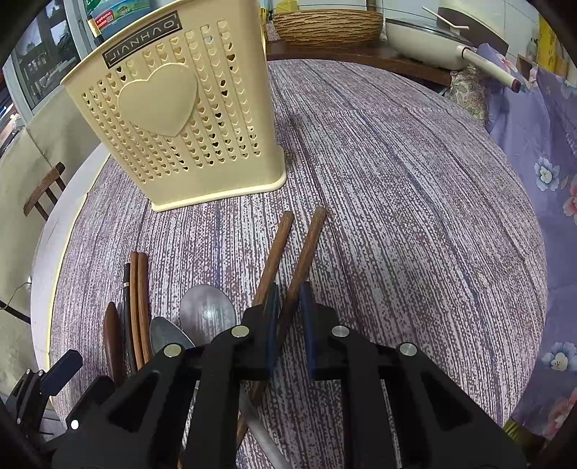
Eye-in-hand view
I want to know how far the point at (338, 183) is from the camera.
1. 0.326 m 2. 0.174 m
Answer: 2. 0.174 m
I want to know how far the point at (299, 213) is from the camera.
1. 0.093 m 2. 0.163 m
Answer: 2. 0.163 m
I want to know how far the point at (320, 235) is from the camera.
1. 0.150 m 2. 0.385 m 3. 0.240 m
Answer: 1. 0.150 m
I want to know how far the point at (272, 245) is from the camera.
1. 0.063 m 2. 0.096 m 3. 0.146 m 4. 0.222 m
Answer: 3. 0.146 m
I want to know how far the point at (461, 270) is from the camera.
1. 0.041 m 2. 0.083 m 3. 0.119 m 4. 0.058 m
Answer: 3. 0.119 m
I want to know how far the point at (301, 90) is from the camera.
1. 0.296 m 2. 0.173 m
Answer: 1. 0.296 m
